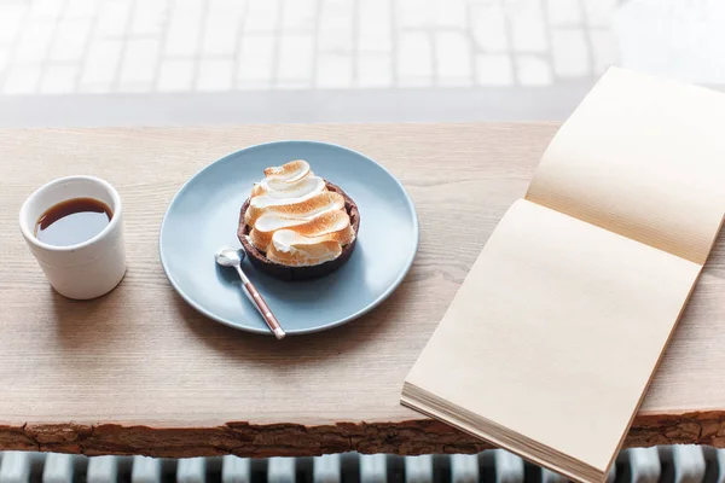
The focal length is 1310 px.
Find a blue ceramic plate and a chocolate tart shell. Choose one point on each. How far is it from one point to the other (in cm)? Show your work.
Blue ceramic plate: pixel (288, 298), depth ≈ 100.0 cm
Chocolate tart shell: pixel (300, 271), depth ≈ 100.1 cm
Offset across the image ≈ 2.3 cm
Depth offset = 100.1 - 100.0 = 0.1 cm
Distance = √(offset across the image² + depth offset²) = √(2.3² + 0.1²) = 2.3 cm
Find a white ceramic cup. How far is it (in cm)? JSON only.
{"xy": [80, 257], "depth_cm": 97.1}
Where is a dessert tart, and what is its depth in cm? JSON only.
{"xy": [297, 223], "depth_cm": 100.7}
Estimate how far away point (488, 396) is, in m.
0.924
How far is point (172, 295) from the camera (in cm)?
102.0
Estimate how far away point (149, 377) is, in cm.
96.7
